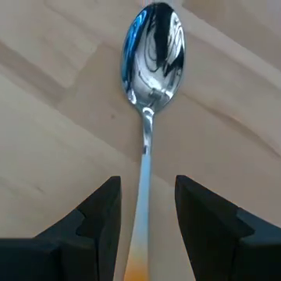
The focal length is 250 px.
tcp to the spoon at (x=151, y=54) along the approach axis, how far
Use cm. Write numbers in words.
=> Four centimetres.
to point at the spoon at (x=151, y=54) how must the gripper move in left right and up down
Use cm. Write numbers in words.
=> Right one centimetre and up five centimetres.
